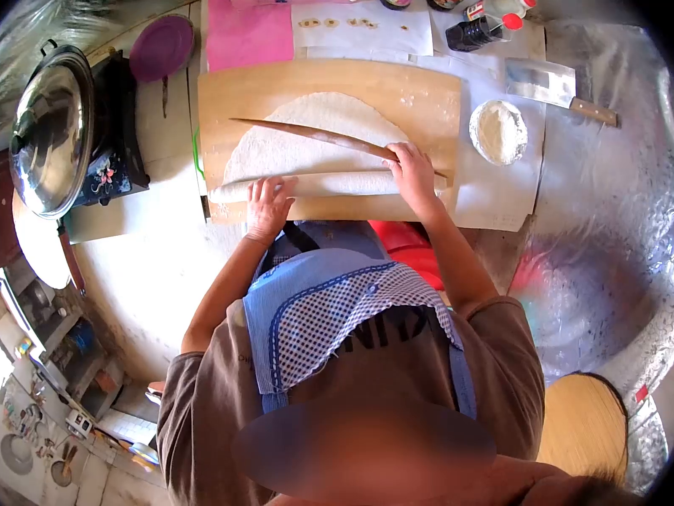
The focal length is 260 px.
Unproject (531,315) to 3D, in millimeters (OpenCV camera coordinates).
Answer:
(574, 174, 590)

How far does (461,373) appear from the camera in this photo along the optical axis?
203mm

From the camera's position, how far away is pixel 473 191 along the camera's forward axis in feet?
1.94

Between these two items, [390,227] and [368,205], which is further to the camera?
[390,227]

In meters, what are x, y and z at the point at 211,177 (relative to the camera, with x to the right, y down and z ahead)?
(-0.271, -0.167, 0.503)

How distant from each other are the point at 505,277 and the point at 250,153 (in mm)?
833

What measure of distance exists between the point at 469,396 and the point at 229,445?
210 mm

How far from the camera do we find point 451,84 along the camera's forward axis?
0.44 meters

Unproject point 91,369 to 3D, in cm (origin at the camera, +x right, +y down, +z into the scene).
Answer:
(-252.6, 119.0, 156.4)

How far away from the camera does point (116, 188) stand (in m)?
0.43

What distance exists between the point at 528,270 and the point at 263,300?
0.74 metres

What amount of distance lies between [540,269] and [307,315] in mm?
692

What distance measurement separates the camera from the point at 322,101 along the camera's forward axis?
459 millimetres

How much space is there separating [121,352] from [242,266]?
2738 millimetres

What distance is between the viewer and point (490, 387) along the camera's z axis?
0.615ft

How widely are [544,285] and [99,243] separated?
2413 millimetres

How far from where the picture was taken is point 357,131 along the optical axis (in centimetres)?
48.1

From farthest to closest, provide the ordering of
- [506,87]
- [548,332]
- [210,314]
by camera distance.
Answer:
[548,332], [506,87], [210,314]

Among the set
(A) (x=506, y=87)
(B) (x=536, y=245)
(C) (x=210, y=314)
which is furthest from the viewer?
(B) (x=536, y=245)

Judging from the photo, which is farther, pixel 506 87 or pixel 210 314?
pixel 506 87

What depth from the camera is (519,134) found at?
1.493ft

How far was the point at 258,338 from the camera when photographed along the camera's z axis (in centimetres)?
23.0
